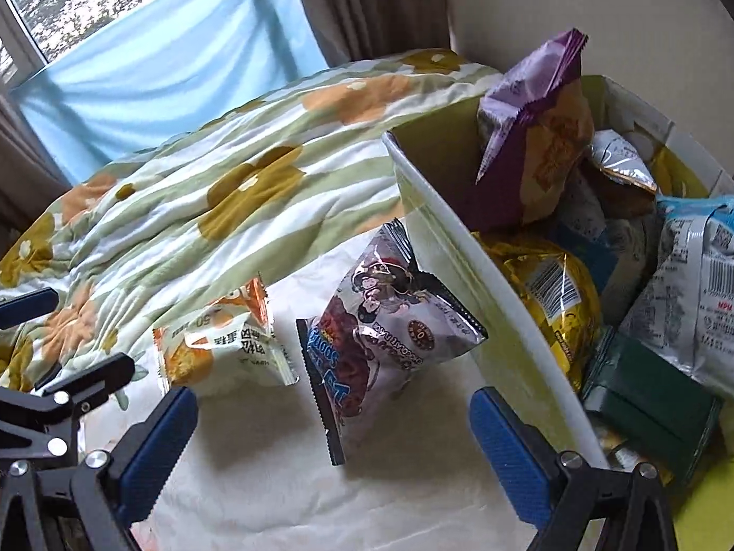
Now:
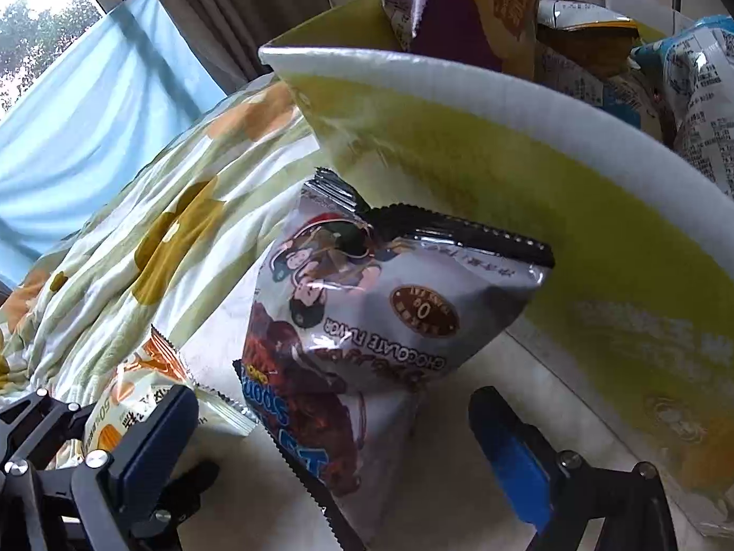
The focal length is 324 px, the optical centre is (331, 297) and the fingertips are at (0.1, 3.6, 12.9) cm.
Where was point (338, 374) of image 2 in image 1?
[372, 350]
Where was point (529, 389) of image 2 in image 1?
[471, 383]
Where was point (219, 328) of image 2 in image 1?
[289, 291]
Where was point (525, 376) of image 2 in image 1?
[472, 375]
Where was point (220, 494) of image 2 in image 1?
[258, 401]
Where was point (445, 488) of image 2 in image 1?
[407, 438]
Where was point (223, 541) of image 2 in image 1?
[245, 431]
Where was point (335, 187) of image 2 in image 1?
[401, 237]
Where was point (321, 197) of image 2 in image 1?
[391, 241]
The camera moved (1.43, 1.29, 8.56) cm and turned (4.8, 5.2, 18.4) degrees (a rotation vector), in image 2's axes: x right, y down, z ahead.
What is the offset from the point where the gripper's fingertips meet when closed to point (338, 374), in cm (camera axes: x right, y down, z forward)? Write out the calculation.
Match in image 1: (372, 350)
Lens distortion: too large to triangulate
Depth by eye: about 8.5 cm
Right of the camera = (x - centre x) * depth / focal length = (338 - 331) * 8.5 / 324 = 0.2 cm
Down from the camera = (y - centre y) * depth / focal length = (374 - 297) * 8.5 / 324 = 2.0 cm
Offset = (right, down, depth) - fingertips = (0.2, 2.0, 8.5) - (0.1, 3.6, 12.9) = (0.1, -1.6, -4.4) cm
Between the fingers? no
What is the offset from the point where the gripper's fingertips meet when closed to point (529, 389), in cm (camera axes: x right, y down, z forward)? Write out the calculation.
Match in image 1: (471, 383)
Lens distortion: too large to triangulate
Depth by eye: about 13.2 cm
Right of the camera: about 9.7 cm
Down from the camera: about 4.5 cm
Offset = (right, down, depth) - fingertips = (9.7, 4.5, 13.2) - (0.1, 3.6, 12.9) = (9.6, 0.9, 0.3) cm
Between the fingers? no
